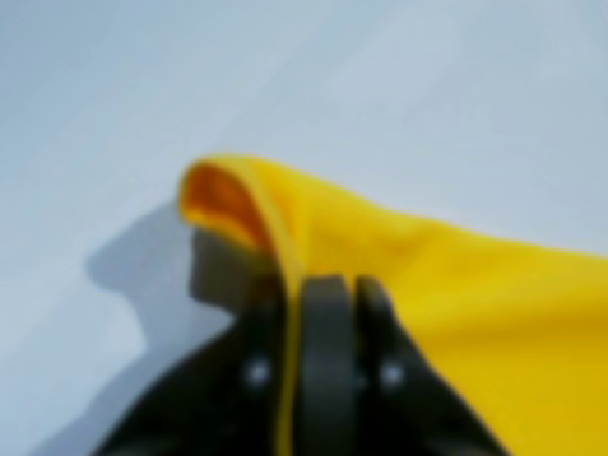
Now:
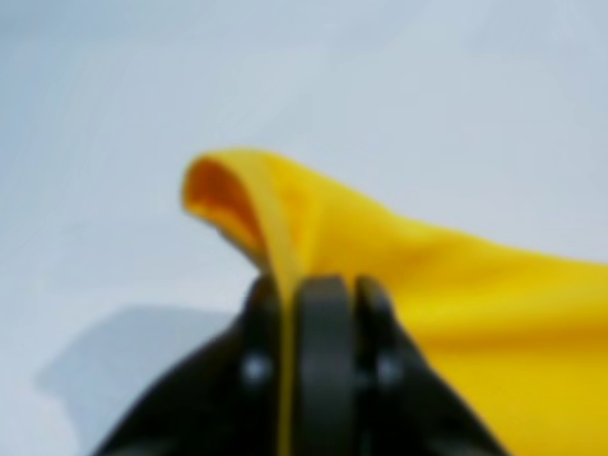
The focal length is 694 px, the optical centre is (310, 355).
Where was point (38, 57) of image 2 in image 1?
out of view
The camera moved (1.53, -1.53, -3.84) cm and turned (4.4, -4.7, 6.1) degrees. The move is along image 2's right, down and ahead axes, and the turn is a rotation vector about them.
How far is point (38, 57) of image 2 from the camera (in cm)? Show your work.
In image 1: out of view, so can't triangulate
Estimated depth ≈ 18.4 cm
